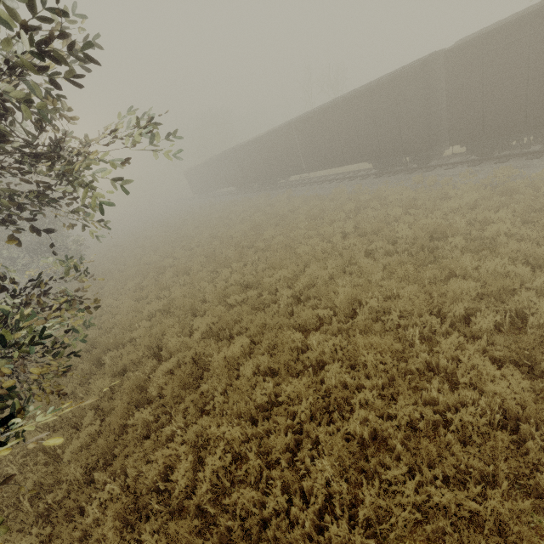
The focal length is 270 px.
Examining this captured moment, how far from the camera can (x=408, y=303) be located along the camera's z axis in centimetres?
629

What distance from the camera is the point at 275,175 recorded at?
2394 cm

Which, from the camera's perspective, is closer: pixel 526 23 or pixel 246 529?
pixel 246 529

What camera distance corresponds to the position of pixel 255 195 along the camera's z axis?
2758cm

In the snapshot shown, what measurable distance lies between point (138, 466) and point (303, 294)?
221 inches

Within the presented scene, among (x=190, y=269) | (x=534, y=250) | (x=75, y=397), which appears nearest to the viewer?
(x=534, y=250)

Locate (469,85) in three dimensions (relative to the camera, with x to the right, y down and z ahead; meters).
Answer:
(7.86, -7.42, 10.81)

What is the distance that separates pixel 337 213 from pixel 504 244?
710cm

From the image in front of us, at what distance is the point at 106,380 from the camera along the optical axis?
7.09m

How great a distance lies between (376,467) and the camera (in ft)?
12.3

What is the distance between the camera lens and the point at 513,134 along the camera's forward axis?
10500 mm

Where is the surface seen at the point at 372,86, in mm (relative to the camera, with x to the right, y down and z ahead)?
(5077, -9362, 13711)

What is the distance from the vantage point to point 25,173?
4742 millimetres

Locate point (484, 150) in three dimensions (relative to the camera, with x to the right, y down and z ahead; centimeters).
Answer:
(934, -535, 1194)

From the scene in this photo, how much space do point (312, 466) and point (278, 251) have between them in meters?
8.15

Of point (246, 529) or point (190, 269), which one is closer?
point (246, 529)

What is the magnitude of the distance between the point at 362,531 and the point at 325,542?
49 centimetres

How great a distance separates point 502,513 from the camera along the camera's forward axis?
286 cm

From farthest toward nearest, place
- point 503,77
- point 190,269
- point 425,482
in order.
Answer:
point 190,269, point 503,77, point 425,482

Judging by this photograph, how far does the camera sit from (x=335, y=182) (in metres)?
19.8

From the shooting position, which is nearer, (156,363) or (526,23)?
(156,363)

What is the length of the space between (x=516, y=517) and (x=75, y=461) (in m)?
7.34
